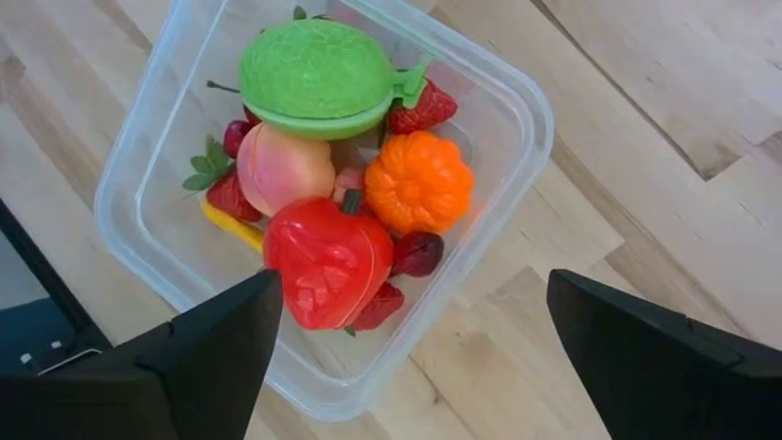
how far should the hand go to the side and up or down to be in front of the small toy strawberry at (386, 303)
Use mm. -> left by 12, down by 55
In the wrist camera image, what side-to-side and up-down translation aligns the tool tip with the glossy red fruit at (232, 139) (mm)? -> left by 98, up by 19
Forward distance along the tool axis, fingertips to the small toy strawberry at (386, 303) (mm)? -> 78
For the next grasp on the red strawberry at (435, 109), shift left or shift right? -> right
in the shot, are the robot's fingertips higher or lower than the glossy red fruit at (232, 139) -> lower
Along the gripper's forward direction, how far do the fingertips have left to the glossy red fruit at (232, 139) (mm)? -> 126
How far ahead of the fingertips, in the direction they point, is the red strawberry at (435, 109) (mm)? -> 100
